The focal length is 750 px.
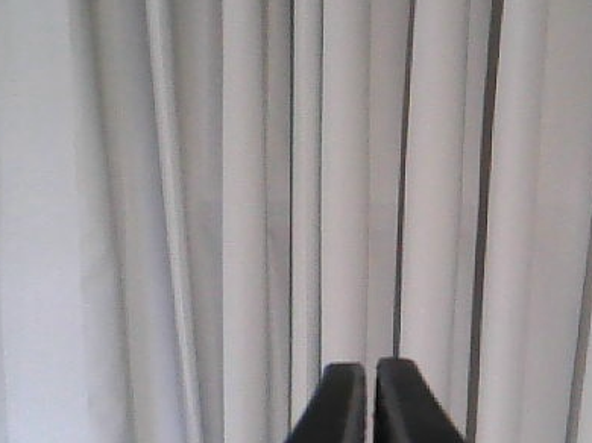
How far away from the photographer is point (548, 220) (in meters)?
0.966

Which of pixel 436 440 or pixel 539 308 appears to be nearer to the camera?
pixel 436 440

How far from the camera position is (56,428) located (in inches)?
38.42

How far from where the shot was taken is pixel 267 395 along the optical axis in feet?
3.536

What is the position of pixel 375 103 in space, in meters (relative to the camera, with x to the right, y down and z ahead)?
(0.103, -0.152, 0.965)

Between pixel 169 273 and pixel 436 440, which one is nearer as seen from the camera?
pixel 436 440

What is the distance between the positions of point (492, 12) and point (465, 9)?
0.052 metres

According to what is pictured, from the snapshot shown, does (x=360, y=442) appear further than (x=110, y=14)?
No

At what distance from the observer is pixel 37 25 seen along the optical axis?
0.909 metres

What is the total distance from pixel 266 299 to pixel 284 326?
53 mm

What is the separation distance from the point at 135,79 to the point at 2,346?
37.4 centimetres

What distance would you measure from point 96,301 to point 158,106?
25.2cm

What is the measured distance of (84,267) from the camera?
94.5cm

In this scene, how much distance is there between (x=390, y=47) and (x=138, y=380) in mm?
549

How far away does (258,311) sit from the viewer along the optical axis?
103.2cm

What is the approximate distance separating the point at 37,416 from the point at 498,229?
2.062 feet

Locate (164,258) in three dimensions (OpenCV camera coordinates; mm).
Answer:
(-173, 50, 1025)

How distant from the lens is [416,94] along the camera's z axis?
930 millimetres

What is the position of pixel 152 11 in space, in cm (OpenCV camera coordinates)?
(-16.9, -25.2, 92.5)

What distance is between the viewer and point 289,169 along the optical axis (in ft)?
3.298

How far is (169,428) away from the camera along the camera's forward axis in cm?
106.3
